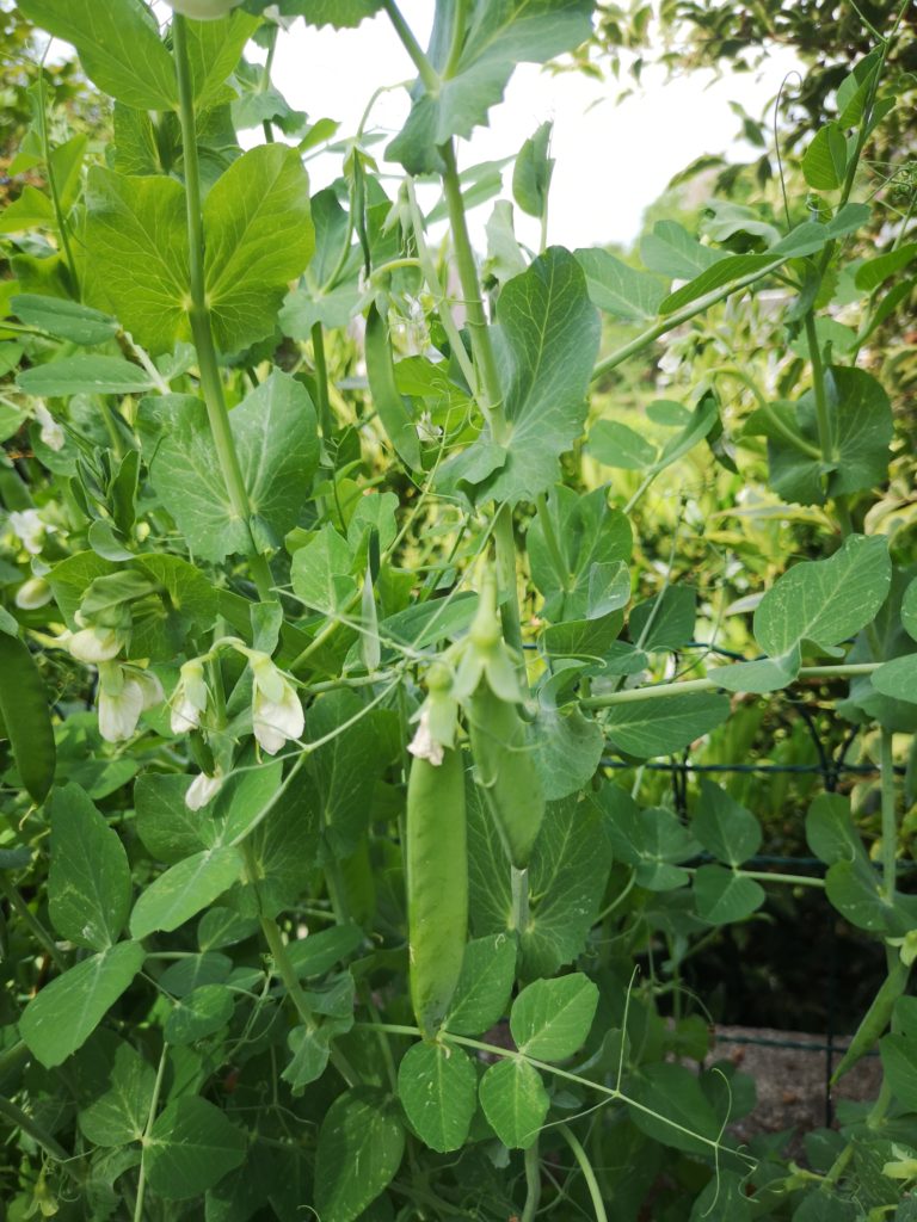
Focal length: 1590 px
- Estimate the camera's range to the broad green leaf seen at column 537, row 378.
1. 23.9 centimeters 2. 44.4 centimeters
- 2.
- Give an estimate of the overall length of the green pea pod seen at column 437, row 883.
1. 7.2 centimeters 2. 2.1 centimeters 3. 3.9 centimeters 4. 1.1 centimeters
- 1.
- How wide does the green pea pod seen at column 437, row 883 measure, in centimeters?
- 1.5 centimeters.
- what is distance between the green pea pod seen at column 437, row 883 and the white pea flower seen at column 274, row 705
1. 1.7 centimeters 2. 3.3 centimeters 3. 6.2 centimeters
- 3.
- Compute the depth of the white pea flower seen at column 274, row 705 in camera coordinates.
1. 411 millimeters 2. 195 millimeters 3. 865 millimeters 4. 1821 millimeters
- 1.
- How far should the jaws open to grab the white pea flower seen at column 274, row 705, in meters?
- 0.012 meters.
